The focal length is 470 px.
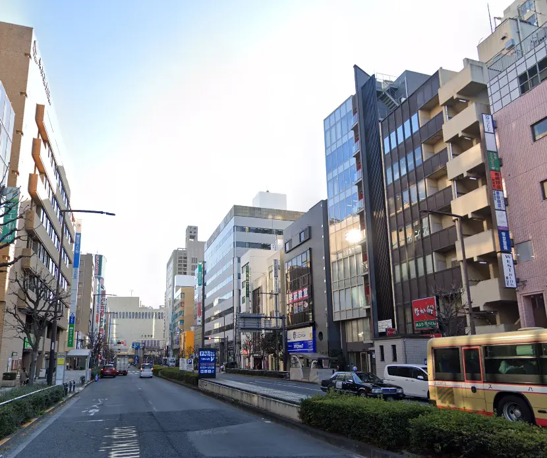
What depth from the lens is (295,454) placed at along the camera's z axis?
34.3 feet

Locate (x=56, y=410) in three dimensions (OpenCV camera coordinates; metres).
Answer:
(-9.71, 8.14, 21.03)

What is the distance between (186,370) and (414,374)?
29876mm

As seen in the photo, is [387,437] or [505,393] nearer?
[387,437]

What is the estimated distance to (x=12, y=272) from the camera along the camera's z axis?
123 feet

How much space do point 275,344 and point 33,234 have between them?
36992 mm

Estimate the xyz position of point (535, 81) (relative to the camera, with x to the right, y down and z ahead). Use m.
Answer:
(16.34, -9.19, 29.36)

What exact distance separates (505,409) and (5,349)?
38151 mm

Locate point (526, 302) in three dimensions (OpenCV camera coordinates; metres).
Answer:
(15.50, 4.49, 28.78)

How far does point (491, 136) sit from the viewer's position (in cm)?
3183

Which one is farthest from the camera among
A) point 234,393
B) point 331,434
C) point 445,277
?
point 445,277

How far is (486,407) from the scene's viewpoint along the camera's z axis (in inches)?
559

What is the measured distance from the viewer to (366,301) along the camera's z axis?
5041 centimetres

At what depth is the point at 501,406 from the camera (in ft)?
45.0

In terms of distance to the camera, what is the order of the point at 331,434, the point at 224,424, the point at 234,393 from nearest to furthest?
the point at 331,434 < the point at 224,424 < the point at 234,393

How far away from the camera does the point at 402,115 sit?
4581 centimetres

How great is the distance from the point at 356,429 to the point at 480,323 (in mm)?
27337

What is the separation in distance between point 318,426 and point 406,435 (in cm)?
361

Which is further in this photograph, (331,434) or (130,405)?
(130,405)

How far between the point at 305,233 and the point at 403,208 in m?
22.6

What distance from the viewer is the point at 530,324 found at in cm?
2844

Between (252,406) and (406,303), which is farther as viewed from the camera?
(406,303)

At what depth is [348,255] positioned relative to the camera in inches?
2141
